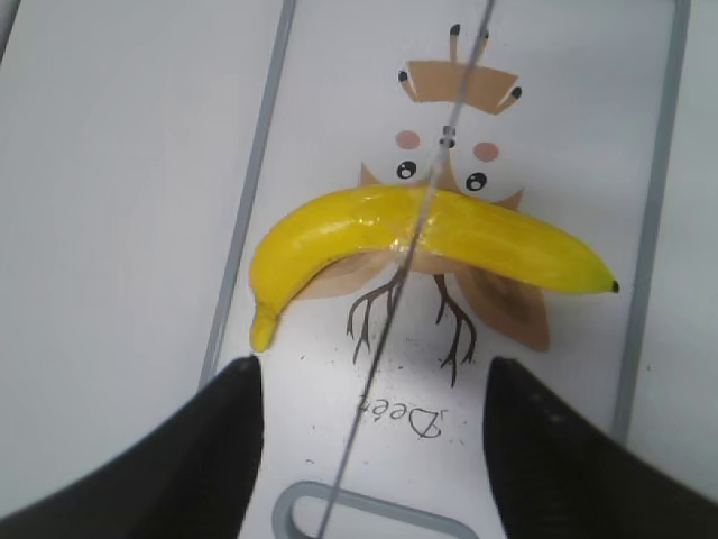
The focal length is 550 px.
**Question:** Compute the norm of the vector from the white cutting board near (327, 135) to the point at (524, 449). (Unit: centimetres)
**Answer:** 25.4

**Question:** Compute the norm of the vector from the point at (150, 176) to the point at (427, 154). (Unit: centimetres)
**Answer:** 16.5

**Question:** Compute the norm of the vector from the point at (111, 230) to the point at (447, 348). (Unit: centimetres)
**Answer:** 20.8

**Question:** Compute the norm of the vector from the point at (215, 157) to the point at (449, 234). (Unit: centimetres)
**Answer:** 14.9

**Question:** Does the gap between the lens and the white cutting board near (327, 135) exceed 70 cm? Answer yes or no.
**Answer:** No

